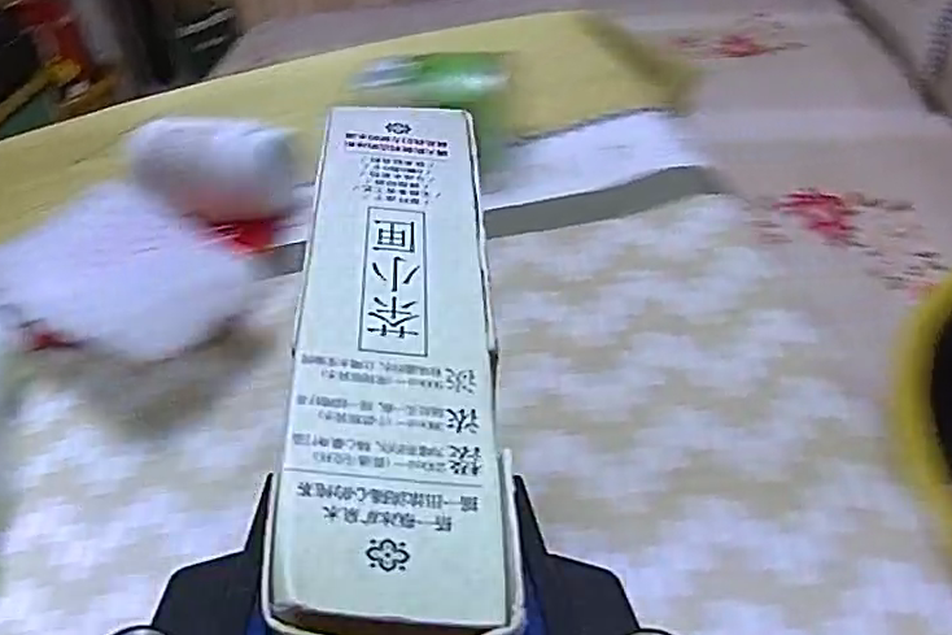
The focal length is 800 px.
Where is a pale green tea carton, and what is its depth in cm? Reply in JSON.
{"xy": [393, 364], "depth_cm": 11.4}
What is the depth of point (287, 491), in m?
0.099
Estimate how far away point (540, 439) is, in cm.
24.1
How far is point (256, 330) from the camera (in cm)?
31.2
